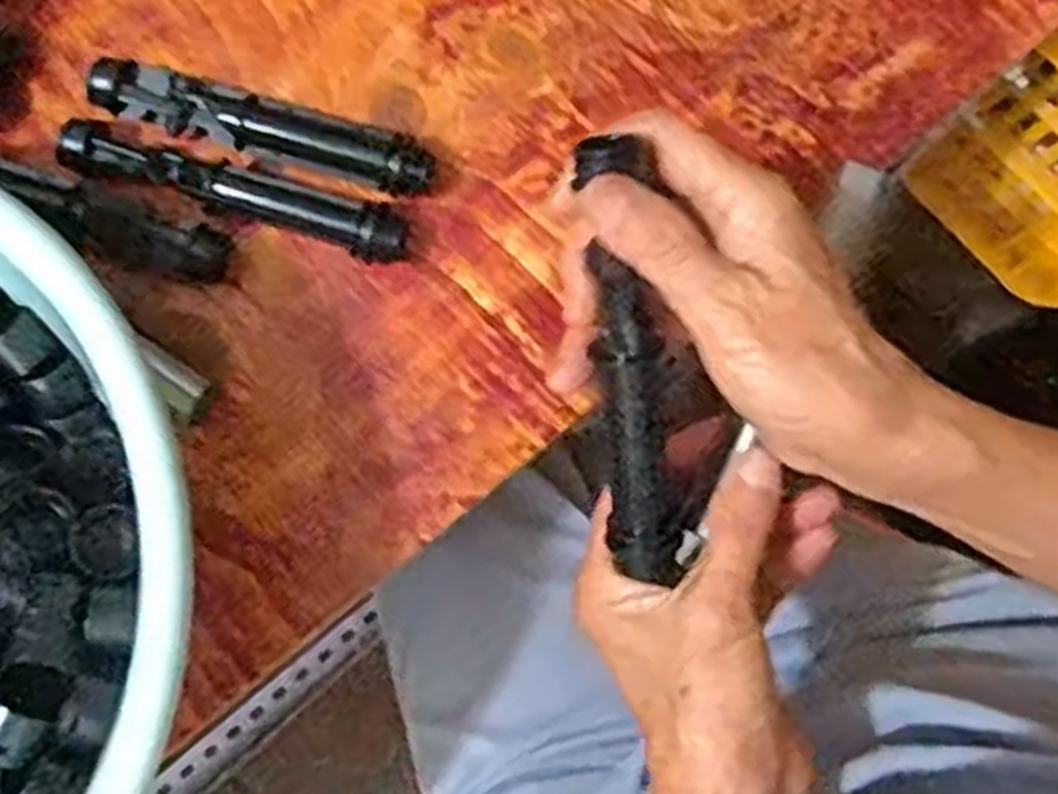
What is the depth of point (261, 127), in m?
0.44
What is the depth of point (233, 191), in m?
0.44
